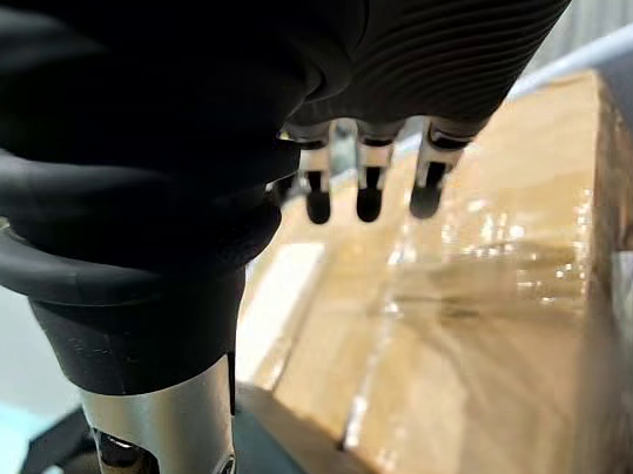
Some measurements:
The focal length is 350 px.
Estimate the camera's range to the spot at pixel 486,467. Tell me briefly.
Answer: The camera depth at the spot at pixel 486,467 is 107mm.
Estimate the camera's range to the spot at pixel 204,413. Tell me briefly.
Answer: The camera depth at the spot at pixel 204,413 is 86mm.
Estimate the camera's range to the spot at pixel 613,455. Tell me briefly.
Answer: The camera depth at the spot at pixel 613,455 is 101mm.
